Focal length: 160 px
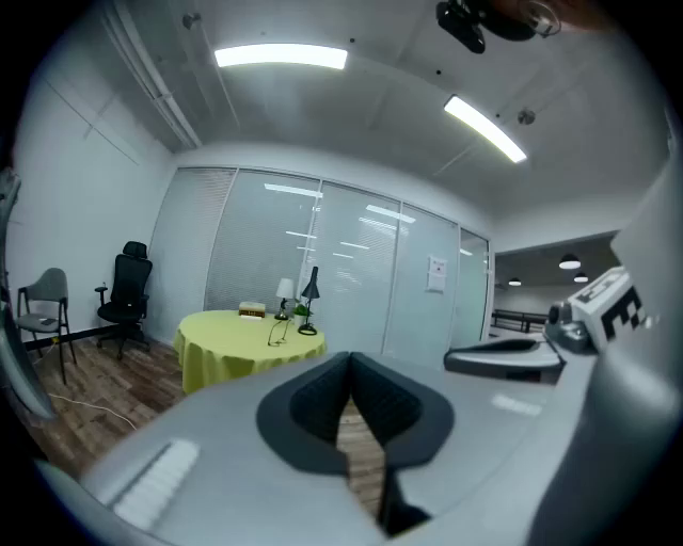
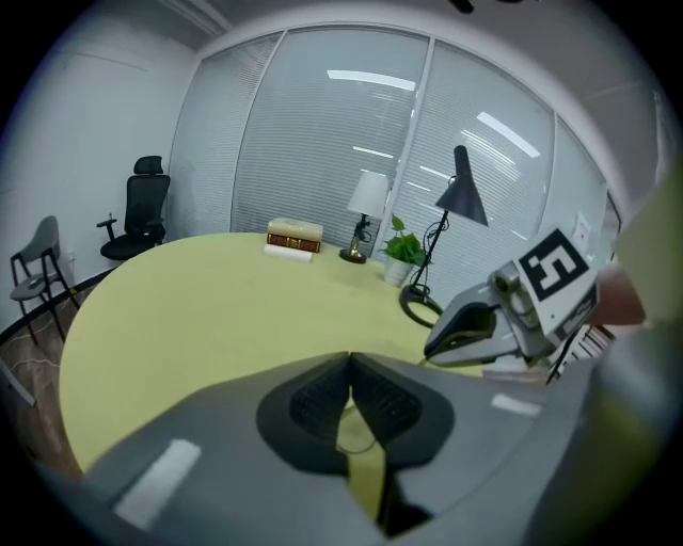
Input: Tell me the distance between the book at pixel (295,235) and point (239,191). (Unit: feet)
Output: 2.6 feet
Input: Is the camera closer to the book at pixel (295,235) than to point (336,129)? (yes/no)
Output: yes
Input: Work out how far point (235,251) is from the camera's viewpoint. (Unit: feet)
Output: 1.6 feet
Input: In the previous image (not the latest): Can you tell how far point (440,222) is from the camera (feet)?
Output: 7.3 feet
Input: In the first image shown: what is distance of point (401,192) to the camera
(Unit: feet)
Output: 6.9 feet
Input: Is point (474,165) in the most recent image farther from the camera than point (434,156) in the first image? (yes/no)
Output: no
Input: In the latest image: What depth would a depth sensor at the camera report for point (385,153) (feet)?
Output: 2.5 feet
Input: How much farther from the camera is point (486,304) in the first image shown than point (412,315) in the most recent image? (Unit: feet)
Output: 6.5 feet
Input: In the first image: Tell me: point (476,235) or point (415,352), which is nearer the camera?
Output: point (415,352)
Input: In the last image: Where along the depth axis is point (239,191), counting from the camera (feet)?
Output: 3.2 feet
